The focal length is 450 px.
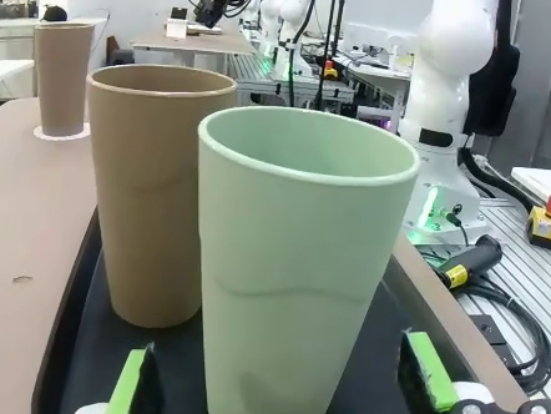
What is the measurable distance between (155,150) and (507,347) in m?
0.49

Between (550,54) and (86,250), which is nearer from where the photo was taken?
(86,250)

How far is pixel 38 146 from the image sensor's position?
0.54 metres

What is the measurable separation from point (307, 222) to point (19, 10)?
4511mm

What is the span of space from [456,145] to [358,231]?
646 mm

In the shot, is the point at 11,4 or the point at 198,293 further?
the point at 11,4

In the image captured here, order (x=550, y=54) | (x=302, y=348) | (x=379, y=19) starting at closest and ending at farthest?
(x=302, y=348) < (x=379, y=19) < (x=550, y=54)

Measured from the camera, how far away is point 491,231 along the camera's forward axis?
0.82 metres

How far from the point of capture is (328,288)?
0.508 feet

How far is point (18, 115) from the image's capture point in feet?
2.13

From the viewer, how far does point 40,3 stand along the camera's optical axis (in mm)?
3477

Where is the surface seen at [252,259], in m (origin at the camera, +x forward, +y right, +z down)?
(0.151, -0.008, 0.018)

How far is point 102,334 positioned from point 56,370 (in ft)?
0.14

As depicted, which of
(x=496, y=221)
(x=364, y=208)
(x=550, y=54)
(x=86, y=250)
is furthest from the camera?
(x=550, y=54)

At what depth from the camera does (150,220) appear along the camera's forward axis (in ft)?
0.79

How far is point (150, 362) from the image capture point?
0.418ft

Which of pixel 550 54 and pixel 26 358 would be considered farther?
pixel 550 54

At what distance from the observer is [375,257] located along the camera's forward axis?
0.517ft

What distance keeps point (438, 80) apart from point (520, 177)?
0.44m

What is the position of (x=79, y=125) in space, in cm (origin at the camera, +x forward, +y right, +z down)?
(59.6, -27.9, -11.5)

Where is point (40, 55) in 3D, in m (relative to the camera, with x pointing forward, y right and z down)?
(0.525, -0.314, -0.201)

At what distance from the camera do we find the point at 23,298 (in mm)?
280

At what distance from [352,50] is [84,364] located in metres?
2.25
